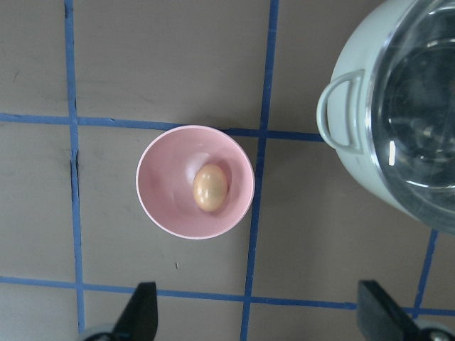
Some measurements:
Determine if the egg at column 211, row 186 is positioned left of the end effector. Yep
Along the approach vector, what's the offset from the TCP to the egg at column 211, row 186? 24cm
